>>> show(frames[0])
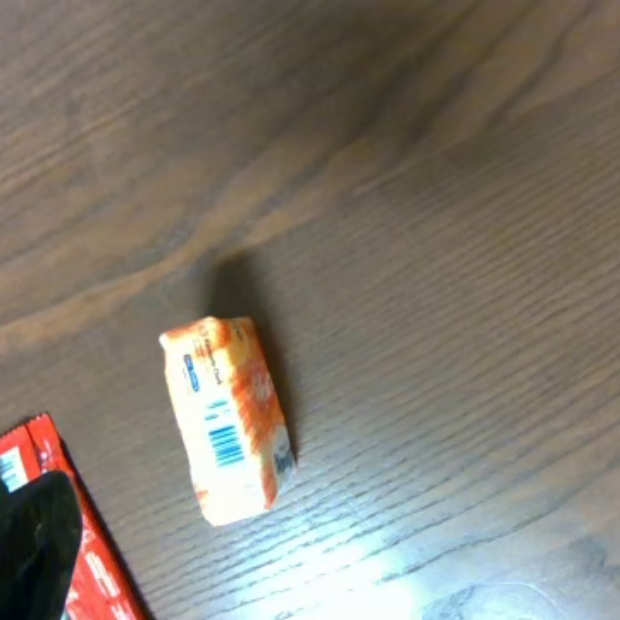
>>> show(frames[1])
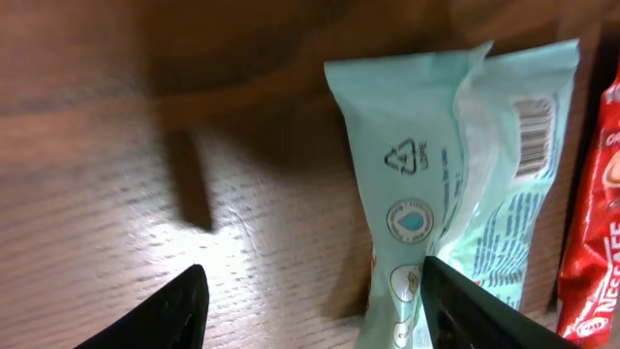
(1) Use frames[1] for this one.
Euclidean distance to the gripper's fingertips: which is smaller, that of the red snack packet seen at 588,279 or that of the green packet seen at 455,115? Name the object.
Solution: green packet
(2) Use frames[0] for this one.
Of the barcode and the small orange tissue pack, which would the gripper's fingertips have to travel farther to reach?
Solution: barcode
